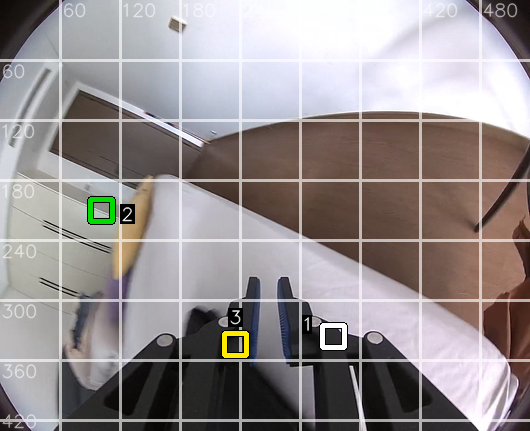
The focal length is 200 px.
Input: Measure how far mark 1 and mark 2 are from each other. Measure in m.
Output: 3.434
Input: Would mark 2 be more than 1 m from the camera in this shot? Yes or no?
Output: yes
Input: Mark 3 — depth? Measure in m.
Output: 0.067
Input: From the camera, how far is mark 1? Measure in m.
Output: 0.065
